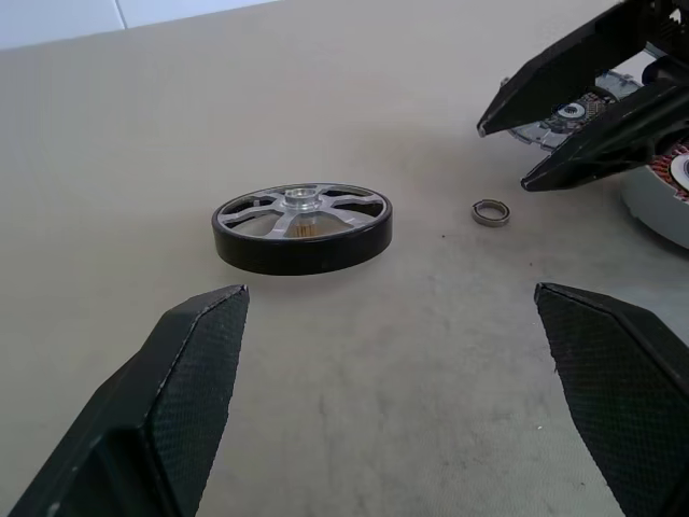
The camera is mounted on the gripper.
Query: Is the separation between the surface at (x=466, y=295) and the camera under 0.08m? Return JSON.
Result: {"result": false}
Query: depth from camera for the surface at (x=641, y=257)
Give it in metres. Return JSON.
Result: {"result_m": 0.193}
